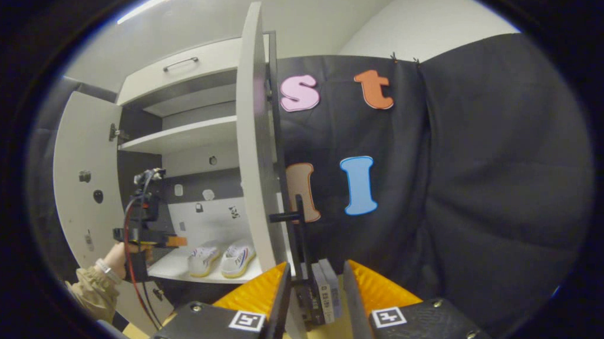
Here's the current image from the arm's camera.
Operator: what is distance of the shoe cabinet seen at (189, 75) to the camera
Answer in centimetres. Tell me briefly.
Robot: Approximately 39.8 cm.
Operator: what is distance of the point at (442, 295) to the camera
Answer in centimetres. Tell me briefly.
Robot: Approximately 56.8 cm.
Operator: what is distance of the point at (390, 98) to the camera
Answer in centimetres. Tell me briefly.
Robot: Approximately 83.7 cm.
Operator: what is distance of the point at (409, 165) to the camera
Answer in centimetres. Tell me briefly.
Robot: Approximately 78.3 cm.
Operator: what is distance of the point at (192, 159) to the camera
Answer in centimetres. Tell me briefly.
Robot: Approximately 68.8 cm.
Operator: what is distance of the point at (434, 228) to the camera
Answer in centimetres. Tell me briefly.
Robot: Approximately 70.2 cm.
